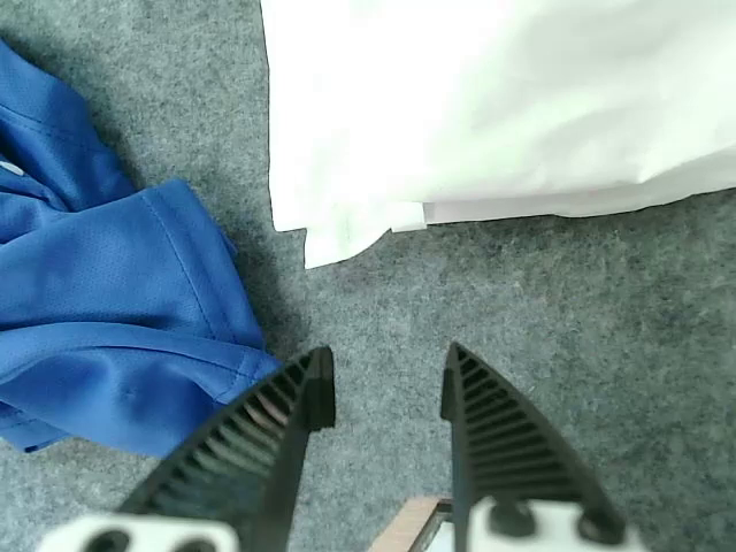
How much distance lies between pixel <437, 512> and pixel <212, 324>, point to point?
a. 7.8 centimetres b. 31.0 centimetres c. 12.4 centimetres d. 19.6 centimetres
c
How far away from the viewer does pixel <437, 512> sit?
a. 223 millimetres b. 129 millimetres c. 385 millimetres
a
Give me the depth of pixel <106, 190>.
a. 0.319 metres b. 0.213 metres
b
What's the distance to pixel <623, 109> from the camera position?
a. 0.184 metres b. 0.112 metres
a
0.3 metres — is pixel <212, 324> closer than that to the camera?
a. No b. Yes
b
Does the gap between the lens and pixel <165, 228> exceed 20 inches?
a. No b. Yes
a
